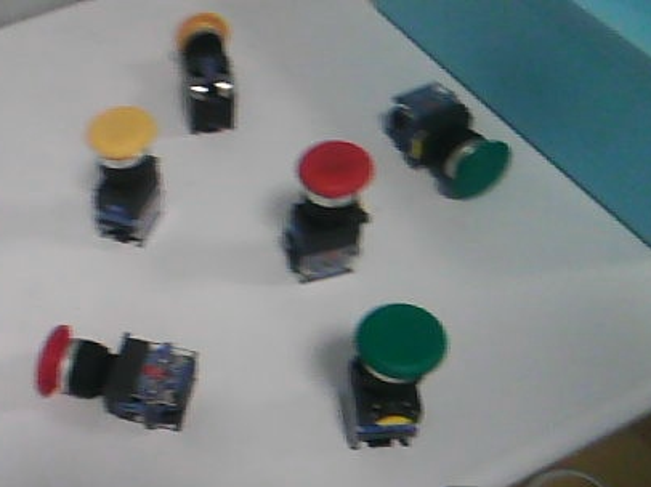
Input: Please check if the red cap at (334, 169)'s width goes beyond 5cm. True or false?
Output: False
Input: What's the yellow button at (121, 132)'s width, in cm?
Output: Approx. 3.7cm
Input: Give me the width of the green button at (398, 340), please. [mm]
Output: Approx. 37mm
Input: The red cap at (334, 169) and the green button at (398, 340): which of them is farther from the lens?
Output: The red cap
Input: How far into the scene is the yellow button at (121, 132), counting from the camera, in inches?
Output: Approx. 16.5in
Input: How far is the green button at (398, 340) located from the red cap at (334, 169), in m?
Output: Approx. 0.110m
